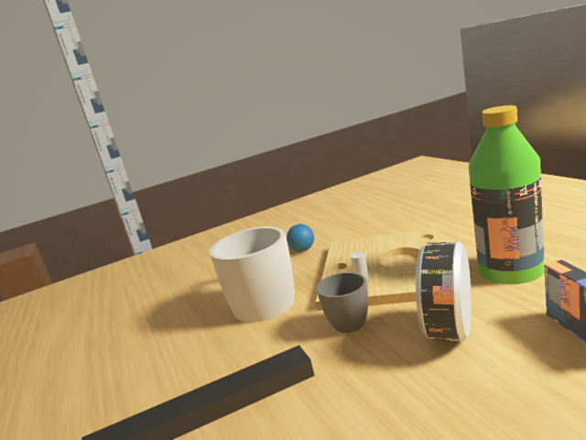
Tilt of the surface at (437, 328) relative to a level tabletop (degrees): 73 degrees
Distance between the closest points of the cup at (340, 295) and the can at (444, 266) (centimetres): 5.6 cm
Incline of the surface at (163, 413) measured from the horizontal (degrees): 0 degrees
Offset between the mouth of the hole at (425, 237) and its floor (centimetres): 0.5 cm
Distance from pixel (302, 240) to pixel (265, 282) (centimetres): 16.1 cm
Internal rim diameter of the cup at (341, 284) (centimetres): 4.5 cm
